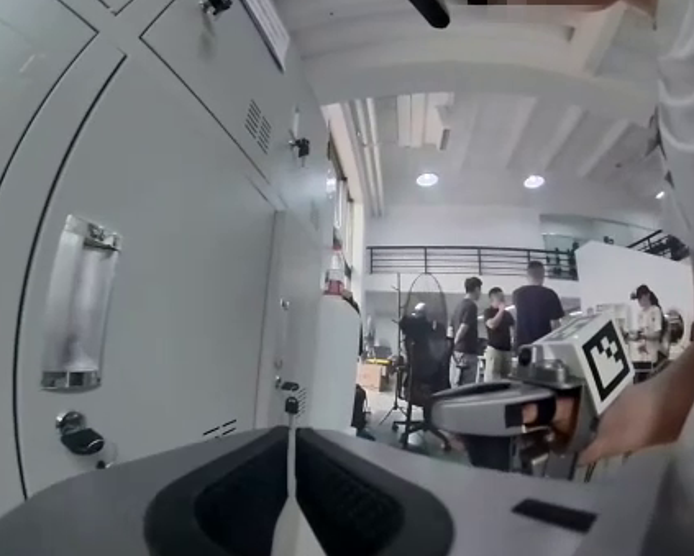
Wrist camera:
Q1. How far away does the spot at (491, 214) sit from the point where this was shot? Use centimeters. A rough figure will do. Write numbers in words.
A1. five hundred six centimetres

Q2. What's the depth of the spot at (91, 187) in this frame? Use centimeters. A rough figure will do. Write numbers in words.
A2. eleven centimetres

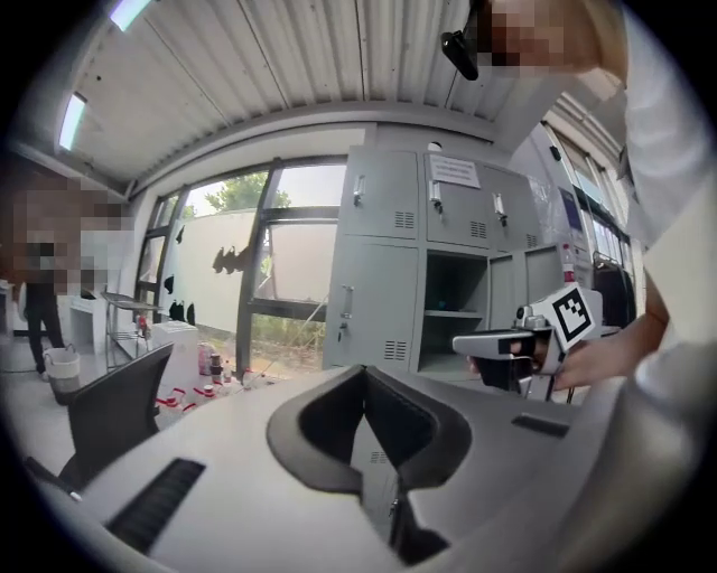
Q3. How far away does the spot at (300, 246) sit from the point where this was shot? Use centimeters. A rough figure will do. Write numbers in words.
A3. one hundred thirty-seven centimetres

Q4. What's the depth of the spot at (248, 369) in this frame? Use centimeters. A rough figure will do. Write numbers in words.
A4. one hundred twenty-five centimetres

